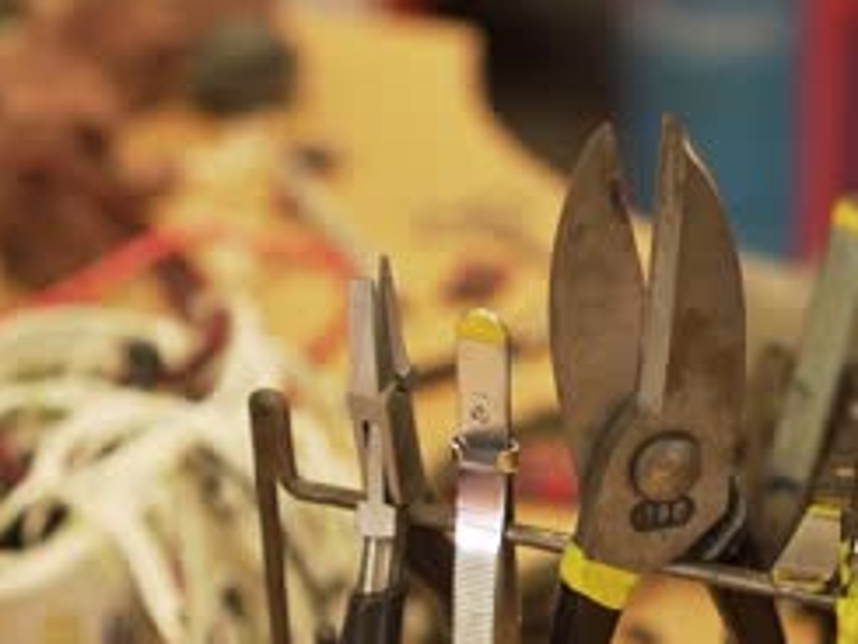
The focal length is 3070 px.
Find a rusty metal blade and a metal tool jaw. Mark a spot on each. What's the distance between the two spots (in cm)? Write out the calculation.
Rusty metal blade: at (593, 299), depth: about 69.3 cm
Metal tool jaw: at (649, 358), depth: about 69.4 cm
Difference across the image: about 1.8 cm
Depth difference = 69.4 - 69.3 = 0.1 cm
Total distance = sqrt(difference across the image^2 + depth difference^2) = sqrt(1.8^2 + 0.1^2) = 1.8 cm
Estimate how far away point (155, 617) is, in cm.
84.9
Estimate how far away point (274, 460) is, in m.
0.713
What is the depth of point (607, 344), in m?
0.697
